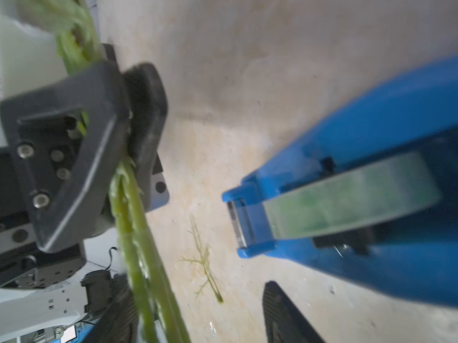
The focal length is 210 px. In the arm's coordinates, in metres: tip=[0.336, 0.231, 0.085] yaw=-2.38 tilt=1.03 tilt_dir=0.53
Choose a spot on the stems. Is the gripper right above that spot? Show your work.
Stems: pixel (132, 193)
Going straight down, the gripper lands at: (305, 231)
Error right in the image ≈ -0.008 m
Error up in the image ≈ 0.042 m
Image right, in the arm's axes = (cos(yaw), sin(yaw)) = (cos(-2.38), sin(-2.38)) = (-0.724, -0.690)
Image up, in the arm's axes = (-sin(yaw), cos(yaw)) = (0.690, -0.724)
Move = error right × image right + error up × image up = -0.008 × (-0.724, -0.690) + 0.042 × (0.690, -0.724) = (0.035, -0.025) m
Goal = tip + move = (0.336, 0.231) + (0.035, -0.025) = (0.371, 0.206) m
Distance to move = √(0.035² + (-0.025)²) = 0.043 m
Lined up (within 0.02 m)? 0.043 ≥ 0.02, so no
